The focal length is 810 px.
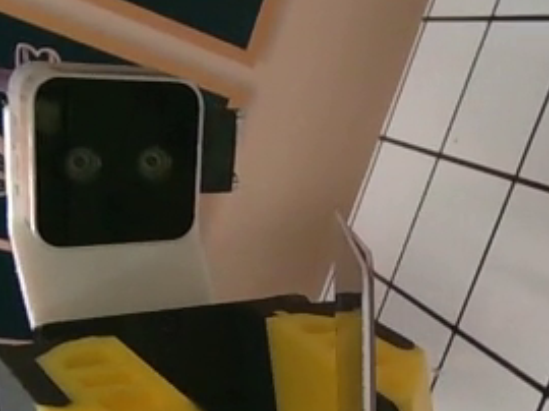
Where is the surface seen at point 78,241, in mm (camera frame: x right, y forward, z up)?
(-48, 204, -9)

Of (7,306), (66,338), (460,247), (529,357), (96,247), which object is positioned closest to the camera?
(66,338)

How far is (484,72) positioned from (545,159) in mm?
114

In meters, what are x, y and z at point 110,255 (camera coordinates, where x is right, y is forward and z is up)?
(-0.041, 0.208, -0.013)

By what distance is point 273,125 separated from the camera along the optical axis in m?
0.73

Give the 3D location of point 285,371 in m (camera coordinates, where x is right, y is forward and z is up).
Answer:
(0.003, 0.192, -0.040)

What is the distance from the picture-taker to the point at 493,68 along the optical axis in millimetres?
550

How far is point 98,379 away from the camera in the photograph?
0.15 metres

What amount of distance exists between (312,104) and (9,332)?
326mm

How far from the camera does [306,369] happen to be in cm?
18.4

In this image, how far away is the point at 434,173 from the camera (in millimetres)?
580

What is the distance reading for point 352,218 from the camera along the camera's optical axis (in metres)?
0.68

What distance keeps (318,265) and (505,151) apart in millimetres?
274

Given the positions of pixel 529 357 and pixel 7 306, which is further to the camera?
pixel 7 306

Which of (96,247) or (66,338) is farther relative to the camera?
(96,247)

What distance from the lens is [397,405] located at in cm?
15.4

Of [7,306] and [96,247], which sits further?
[7,306]

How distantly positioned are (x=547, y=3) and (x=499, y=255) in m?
0.17

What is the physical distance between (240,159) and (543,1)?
0.30 meters

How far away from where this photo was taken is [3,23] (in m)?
0.66

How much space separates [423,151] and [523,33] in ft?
0.38

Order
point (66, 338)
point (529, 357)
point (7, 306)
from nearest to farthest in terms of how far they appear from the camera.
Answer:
point (66, 338), point (529, 357), point (7, 306)

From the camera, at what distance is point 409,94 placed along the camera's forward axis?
0.65 m
